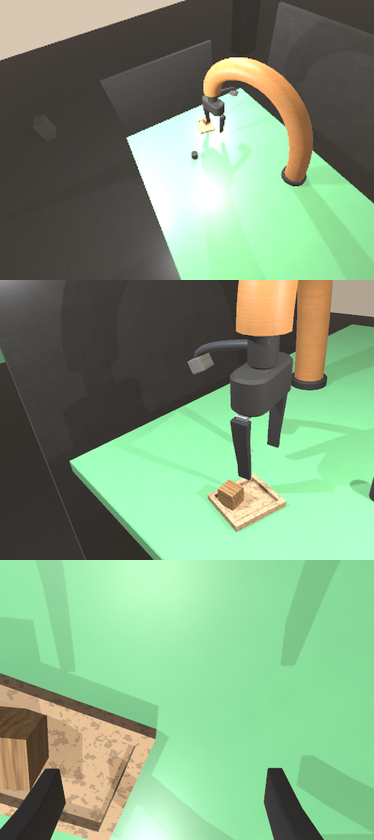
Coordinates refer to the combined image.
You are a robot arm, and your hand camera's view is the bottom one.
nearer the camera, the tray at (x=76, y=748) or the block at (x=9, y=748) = the block
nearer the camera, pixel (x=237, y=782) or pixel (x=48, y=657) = pixel (x=48, y=657)
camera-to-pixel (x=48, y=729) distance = 8 inches
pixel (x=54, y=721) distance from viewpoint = 8 inches
